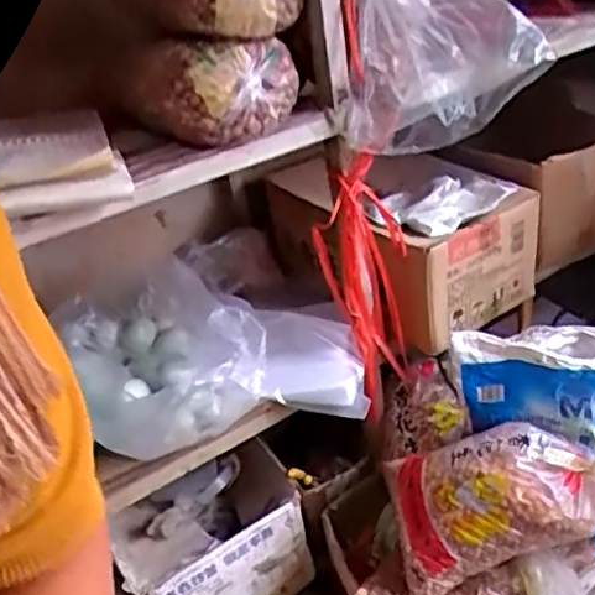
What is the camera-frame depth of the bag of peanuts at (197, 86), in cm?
82.9
